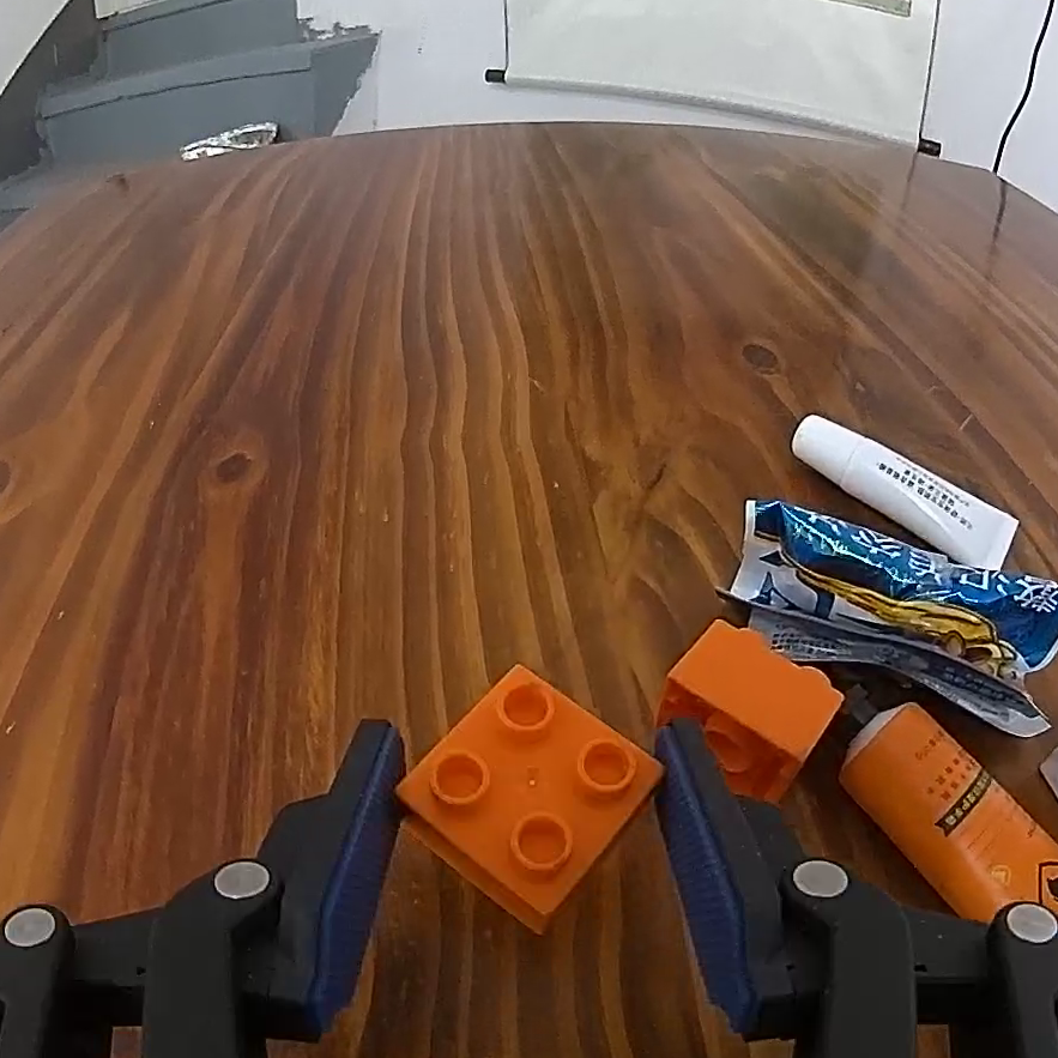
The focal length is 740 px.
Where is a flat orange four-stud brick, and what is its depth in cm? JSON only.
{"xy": [531, 802], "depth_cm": 10.6}
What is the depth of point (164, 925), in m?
0.07
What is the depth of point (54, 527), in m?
0.21
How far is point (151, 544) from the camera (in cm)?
20.8
